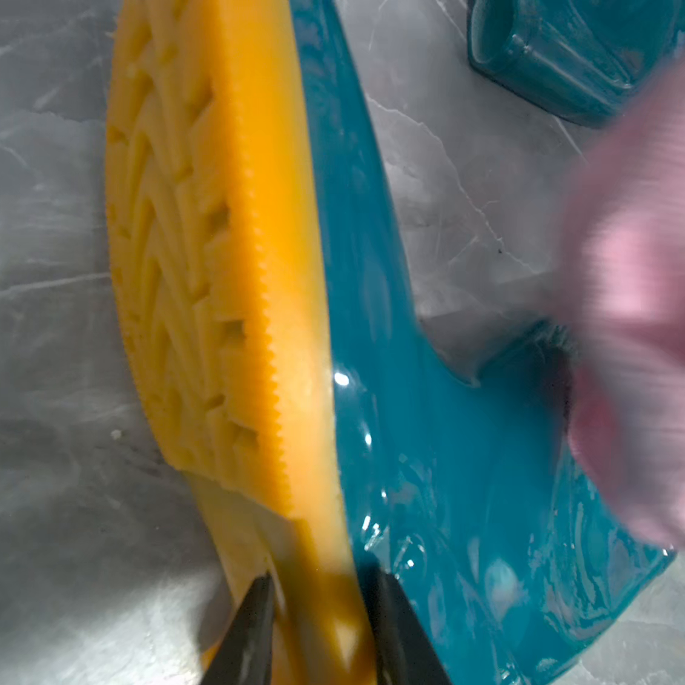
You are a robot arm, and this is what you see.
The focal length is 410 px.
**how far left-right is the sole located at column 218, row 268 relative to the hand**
left 0.019 metres

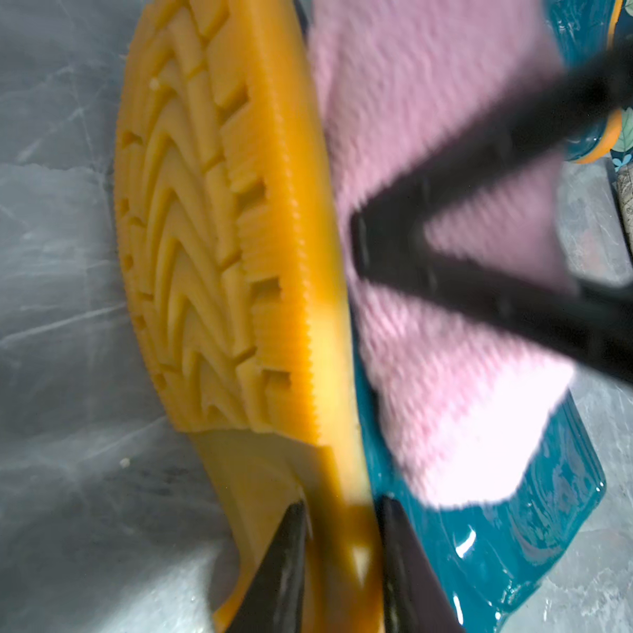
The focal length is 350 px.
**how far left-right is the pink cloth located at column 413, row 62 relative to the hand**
right 0.010 metres

